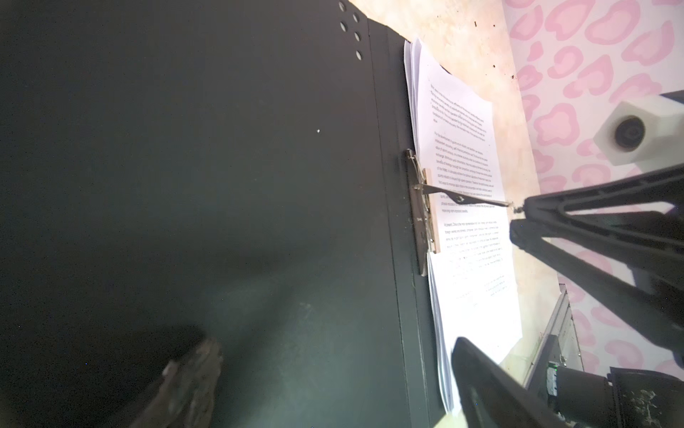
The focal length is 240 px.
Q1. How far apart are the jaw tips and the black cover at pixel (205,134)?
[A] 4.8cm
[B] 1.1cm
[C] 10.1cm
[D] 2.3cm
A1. C

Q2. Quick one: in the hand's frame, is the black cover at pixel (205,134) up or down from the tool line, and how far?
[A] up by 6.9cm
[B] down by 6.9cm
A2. A

